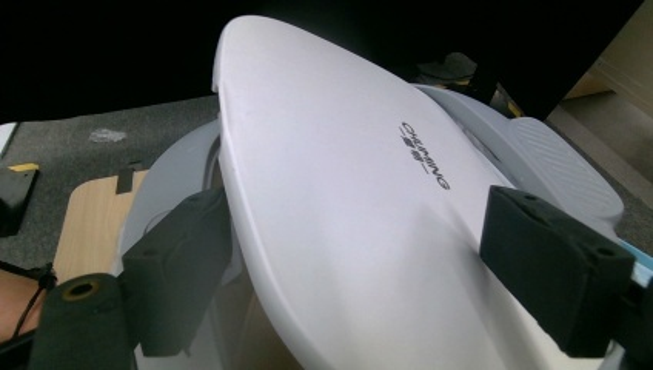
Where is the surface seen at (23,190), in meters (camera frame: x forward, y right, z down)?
(1.285, -1.168, 0.023)

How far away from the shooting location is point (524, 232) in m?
0.079

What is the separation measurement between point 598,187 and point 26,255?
4.969ft

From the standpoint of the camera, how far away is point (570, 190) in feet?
0.494

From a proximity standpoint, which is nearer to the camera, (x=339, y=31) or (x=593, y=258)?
(x=593, y=258)

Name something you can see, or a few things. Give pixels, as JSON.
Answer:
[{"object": "lid", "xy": [347, 232]}]

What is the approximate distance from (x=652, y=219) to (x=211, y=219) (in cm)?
177.7

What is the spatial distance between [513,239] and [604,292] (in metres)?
0.022

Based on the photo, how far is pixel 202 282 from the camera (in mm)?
78

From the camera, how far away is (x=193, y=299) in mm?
74

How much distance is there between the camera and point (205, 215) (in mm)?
80

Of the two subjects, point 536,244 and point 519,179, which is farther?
point 519,179

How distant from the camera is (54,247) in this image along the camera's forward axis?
1.141 metres

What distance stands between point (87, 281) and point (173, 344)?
2.0 centimetres

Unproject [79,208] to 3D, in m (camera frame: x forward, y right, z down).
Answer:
(0.451, -0.335, 0.033)

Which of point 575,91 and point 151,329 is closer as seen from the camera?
point 151,329

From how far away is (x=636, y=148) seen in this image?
59.94 inches

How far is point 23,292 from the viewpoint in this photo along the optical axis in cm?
26.7
